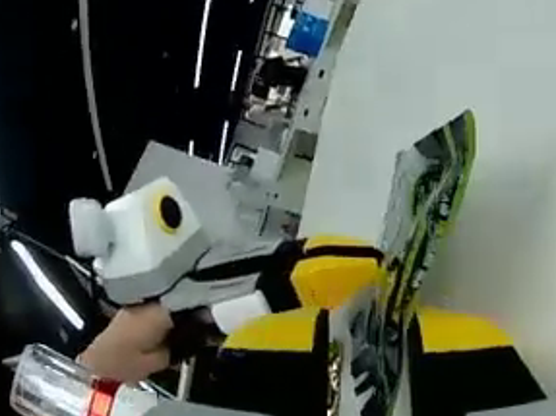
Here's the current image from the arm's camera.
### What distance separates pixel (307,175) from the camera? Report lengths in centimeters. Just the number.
381.2

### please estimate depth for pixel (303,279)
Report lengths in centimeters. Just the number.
21.2

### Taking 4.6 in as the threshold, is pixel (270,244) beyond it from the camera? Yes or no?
Yes

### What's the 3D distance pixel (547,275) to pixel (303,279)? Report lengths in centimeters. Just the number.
13.2

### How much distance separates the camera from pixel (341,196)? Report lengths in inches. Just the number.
18.1

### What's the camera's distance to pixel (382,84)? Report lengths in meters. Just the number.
0.398

